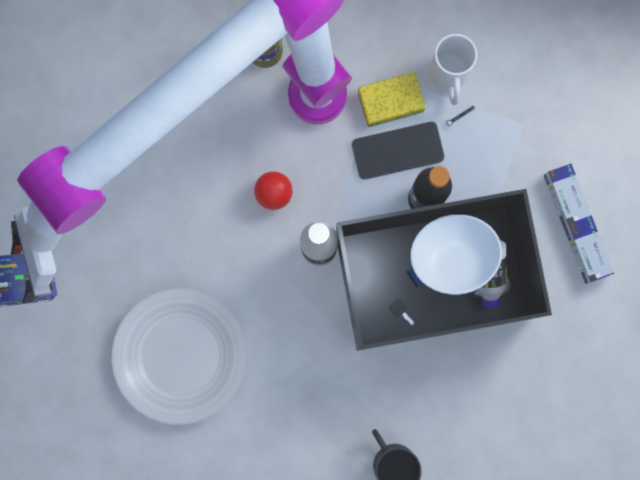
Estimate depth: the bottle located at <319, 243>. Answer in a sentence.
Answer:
From where the picture was taken, the bottle located at <319, 243> is about 1.64 m away.
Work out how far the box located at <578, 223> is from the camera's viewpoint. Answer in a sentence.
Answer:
By my estimate, the box located at <578, 223> is 1.83 m from the camera.
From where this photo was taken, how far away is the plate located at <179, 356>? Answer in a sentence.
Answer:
The distance from the camera to the plate located at <179, 356> is 1.84 m.
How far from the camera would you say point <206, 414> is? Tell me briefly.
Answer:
Point <206, 414> is at a depth of 1.81 m.
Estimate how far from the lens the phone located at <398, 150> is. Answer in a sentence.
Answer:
The z-distance from the camera to the phone located at <398, 150> is 1.87 m.
